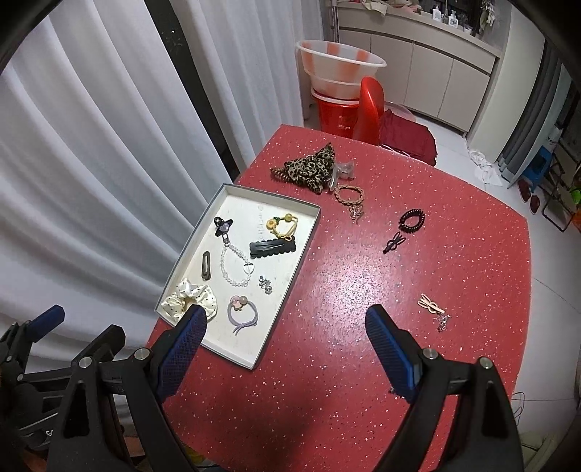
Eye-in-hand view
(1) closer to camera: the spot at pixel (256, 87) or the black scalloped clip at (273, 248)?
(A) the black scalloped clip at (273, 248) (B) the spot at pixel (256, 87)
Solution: (A) the black scalloped clip at (273, 248)
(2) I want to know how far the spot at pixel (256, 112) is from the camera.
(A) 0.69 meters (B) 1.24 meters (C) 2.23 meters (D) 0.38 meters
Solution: (A) 0.69 meters
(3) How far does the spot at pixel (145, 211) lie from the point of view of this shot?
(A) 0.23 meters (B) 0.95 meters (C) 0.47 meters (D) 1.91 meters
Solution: (C) 0.47 meters
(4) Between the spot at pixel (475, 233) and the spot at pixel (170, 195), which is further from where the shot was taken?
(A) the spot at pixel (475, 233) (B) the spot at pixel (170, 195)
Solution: (B) the spot at pixel (170, 195)
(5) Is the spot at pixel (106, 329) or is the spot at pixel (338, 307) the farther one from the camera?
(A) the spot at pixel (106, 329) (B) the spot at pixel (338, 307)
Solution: (B) the spot at pixel (338, 307)
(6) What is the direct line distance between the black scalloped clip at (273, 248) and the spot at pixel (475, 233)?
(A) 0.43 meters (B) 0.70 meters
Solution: (A) 0.43 meters
